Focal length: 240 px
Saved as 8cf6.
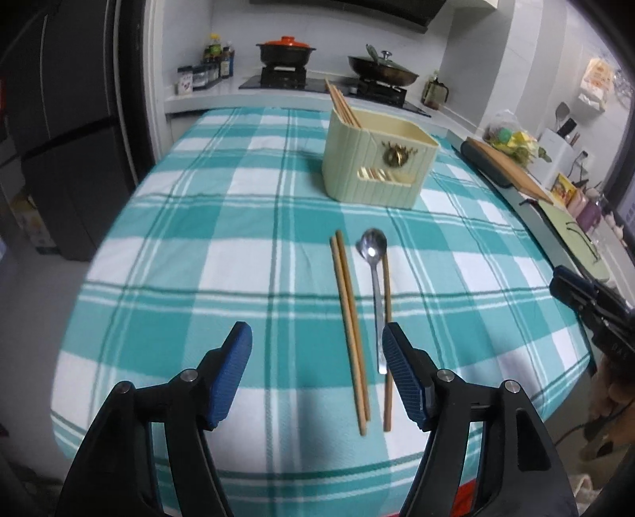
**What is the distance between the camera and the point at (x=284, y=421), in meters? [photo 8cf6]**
Depth: 0.169 meters.

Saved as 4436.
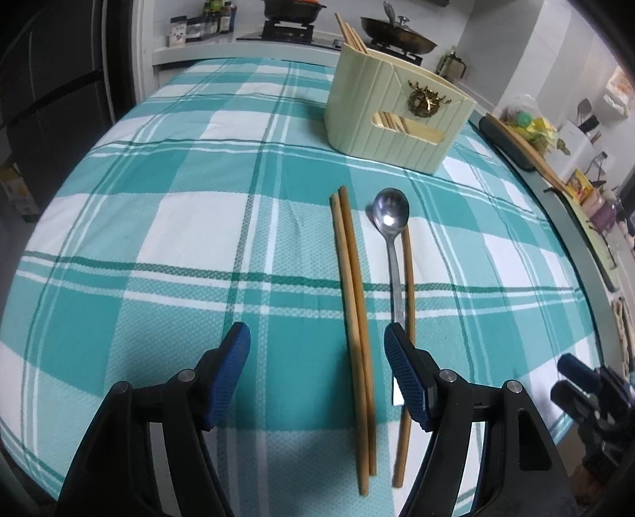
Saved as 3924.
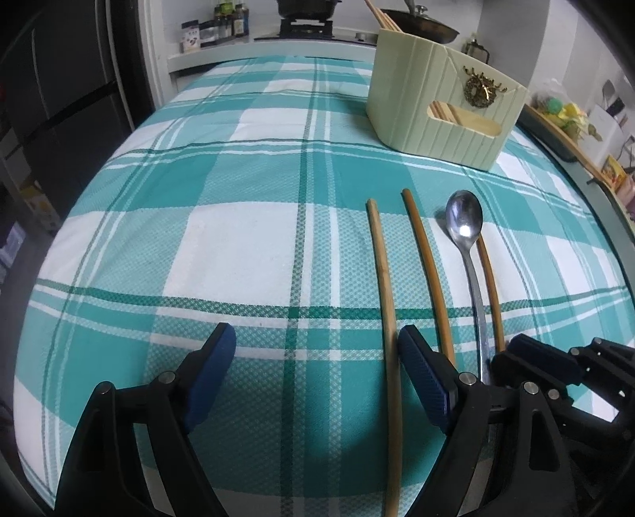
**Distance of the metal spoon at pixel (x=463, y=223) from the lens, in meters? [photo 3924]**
I'd say 0.154 meters.

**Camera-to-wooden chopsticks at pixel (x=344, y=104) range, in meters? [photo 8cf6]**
The depth is 0.347 meters.

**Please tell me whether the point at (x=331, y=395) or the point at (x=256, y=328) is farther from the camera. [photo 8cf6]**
I think the point at (x=256, y=328).

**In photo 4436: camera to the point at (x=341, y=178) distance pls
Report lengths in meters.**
0.239 meters.

